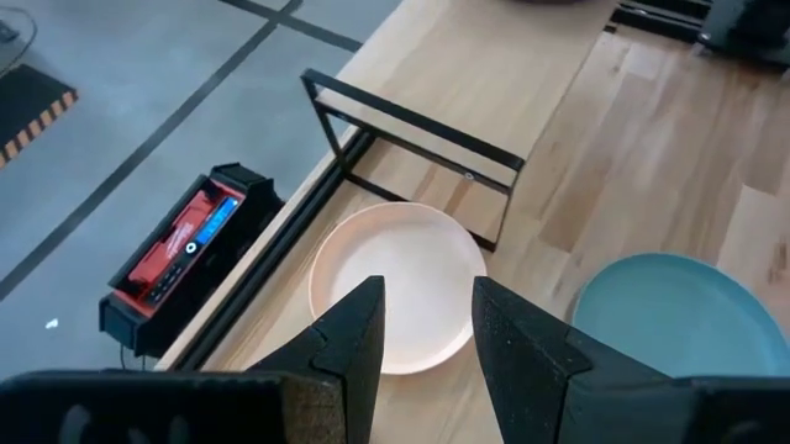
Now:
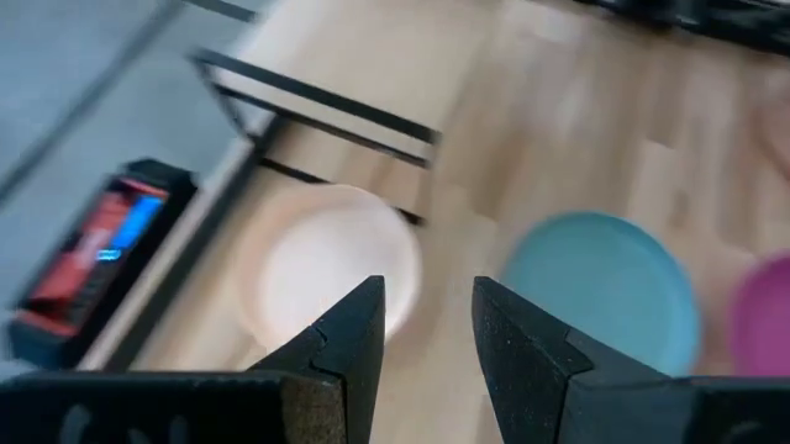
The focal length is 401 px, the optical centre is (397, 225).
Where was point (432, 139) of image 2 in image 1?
[518, 167]
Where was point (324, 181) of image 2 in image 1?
[401, 199]
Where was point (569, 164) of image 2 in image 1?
[652, 203]
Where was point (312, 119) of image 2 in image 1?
[402, 139]
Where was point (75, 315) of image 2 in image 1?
[155, 299]
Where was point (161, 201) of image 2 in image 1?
[239, 203]
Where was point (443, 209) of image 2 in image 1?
[515, 236]
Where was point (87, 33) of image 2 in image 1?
[194, 50]
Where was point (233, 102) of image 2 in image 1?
[328, 118]
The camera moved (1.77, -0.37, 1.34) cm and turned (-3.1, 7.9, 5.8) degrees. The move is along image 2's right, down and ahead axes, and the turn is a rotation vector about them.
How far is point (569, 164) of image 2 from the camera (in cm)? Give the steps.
In image 1: (652, 203)
Lens distortion: small
With the camera's turn undone = (652, 203) rotated by (3.1, -7.9, -5.8) degrees = (577, 162)
Shift in x = 577 - 569 = 8 px, too small to triangulate
Depth by eye ≈ 46.9 cm
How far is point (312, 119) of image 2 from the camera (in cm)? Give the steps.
In image 1: (402, 139)
Lens distortion: small
With the camera's turn undone = (402, 139) rotated by (3.1, -7.9, -5.8) degrees = (336, 118)
Shift in x = 336 - 312 = 24 px
Pixels from centre = 336 - 397 = -61 px
Depth = (focal length * move right - pixels from centre * move ahead) / shift = (401 * 1.77 - (-61) * 1.34) / 24 = (709.77 - (-81.74)) / 24 = 791.51 / 24 = 33.0 cm
